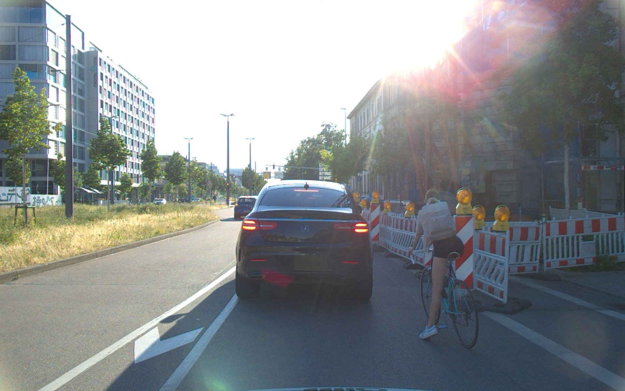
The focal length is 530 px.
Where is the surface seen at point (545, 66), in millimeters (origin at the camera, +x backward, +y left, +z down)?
(-11648, -5055, -2647)

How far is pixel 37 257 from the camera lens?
35.1 feet

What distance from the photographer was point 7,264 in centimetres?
1000

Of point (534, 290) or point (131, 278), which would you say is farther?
point (131, 278)

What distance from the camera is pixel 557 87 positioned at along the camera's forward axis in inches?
458

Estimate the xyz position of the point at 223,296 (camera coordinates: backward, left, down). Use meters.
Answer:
(-7.98, 1.44, 1.50)

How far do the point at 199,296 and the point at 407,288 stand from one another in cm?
344

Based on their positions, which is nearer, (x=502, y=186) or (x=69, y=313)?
(x=69, y=313)

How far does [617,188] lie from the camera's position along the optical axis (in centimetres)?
1617

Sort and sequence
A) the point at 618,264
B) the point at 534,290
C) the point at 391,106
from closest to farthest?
1. the point at 534,290
2. the point at 618,264
3. the point at 391,106

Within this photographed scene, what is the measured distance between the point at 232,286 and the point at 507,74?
8.19 metres

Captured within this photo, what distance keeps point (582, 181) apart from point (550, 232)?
229 inches

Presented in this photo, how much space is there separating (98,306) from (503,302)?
5577 mm

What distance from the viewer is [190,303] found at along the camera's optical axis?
24.3 feet

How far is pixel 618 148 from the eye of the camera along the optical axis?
52.5ft

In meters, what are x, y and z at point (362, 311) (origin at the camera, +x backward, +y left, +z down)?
(-7.14, -0.62, 1.54)

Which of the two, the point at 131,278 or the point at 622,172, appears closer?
the point at 131,278

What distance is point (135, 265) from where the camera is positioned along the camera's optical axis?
11.0 m

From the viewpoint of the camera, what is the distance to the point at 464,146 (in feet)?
56.1

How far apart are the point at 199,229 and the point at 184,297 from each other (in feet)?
50.6

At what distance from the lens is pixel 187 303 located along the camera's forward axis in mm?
7421

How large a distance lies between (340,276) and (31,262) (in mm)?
6674

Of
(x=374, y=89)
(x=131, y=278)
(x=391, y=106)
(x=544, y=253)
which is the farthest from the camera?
(x=374, y=89)
